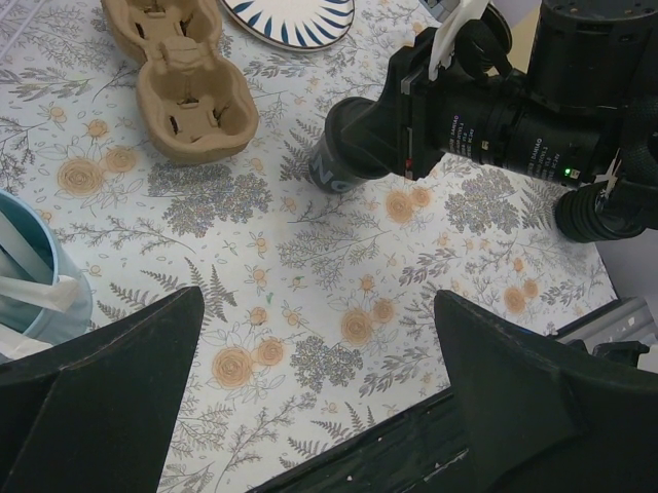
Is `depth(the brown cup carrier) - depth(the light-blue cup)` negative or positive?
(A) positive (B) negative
A
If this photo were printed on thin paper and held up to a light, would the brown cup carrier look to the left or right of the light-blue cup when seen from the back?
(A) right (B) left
B
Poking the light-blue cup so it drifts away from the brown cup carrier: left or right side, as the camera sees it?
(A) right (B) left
A
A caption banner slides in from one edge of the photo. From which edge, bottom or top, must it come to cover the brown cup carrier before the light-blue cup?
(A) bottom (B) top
B
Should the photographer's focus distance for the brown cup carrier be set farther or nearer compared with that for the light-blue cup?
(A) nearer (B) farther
B
